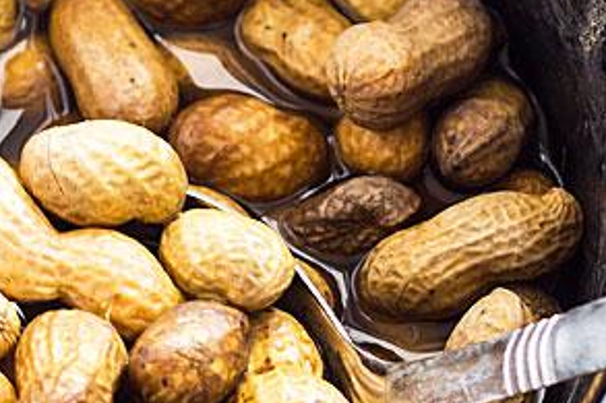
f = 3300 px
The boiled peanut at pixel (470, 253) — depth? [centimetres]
54.8

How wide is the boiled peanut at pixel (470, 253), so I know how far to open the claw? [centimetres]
1.5

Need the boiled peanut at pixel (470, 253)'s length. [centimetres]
4.0

